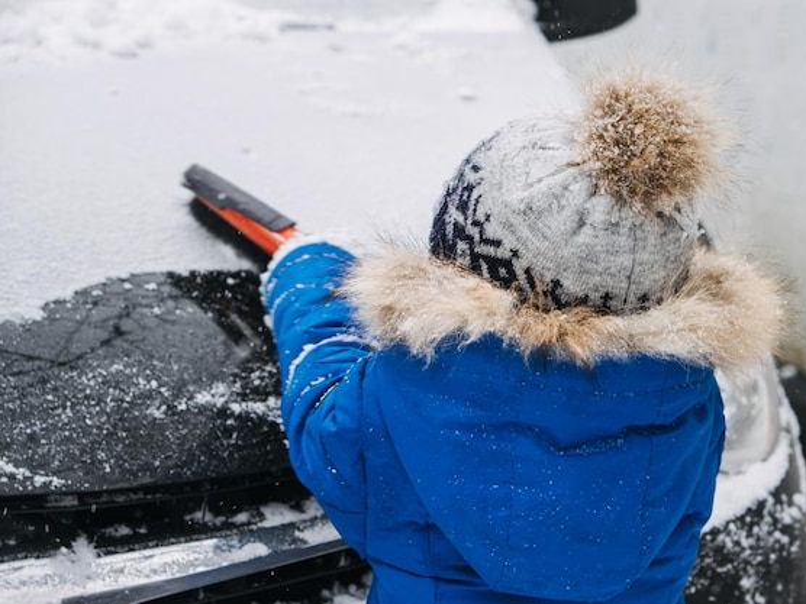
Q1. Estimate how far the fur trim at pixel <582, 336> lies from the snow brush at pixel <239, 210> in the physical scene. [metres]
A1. 0.616 metres

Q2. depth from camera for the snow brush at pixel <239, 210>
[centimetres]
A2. 159.0 centimetres

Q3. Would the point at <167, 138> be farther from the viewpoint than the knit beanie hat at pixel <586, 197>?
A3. yes

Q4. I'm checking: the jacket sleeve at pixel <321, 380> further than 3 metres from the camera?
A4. no

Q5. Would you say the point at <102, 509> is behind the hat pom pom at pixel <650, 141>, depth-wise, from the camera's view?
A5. yes

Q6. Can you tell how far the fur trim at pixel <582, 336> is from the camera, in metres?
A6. 1.072 metres

